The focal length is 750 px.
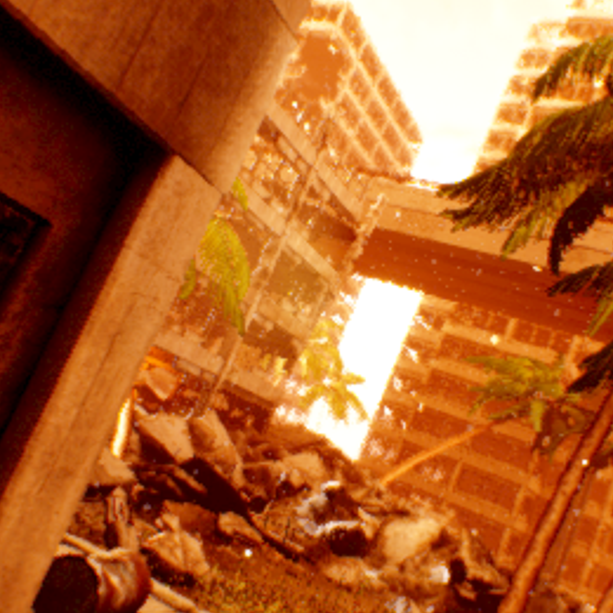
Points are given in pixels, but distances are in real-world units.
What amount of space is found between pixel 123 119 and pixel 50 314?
2.11ft

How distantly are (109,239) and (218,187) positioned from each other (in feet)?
1.44

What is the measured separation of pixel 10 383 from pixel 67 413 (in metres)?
0.19

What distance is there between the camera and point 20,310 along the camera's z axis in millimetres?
2283

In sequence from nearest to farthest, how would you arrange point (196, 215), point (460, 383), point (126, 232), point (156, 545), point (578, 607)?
point (126, 232) < point (196, 215) < point (156, 545) < point (578, 607) < point (460, 383)

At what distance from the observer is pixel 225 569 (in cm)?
1516

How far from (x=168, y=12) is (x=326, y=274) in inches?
1251

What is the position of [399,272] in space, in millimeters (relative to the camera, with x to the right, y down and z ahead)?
(6629, -2375, 52640)

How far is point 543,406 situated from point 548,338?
29.9 meters

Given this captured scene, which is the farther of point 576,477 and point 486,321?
point 486,321

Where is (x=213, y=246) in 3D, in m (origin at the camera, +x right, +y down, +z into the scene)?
(-1.99, -1.30, 16.54)

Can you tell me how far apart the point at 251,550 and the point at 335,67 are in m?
69.1

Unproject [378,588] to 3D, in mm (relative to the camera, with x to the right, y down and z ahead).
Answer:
(1648, 6331, 16844)

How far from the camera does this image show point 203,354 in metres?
28.2

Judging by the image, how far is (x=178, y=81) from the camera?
239 centimetres

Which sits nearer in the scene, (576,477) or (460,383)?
(576,477)

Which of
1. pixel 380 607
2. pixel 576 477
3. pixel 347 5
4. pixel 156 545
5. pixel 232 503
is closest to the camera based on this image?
pixel 156 545

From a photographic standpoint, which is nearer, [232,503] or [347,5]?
[232,503]

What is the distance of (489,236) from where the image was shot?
1640 inches

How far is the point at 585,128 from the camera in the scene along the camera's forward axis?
12.2 meters

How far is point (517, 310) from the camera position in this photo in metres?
49.9

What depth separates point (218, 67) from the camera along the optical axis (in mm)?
2515

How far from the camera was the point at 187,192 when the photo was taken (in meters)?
2.56
